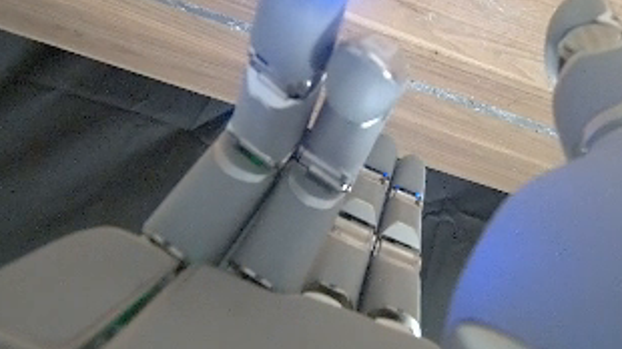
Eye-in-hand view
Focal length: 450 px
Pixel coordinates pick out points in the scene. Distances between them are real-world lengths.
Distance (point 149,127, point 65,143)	11.5cm
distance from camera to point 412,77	42.7cm
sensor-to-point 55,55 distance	69.5cm
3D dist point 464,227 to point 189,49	49.0cm
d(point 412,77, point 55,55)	54.3cm
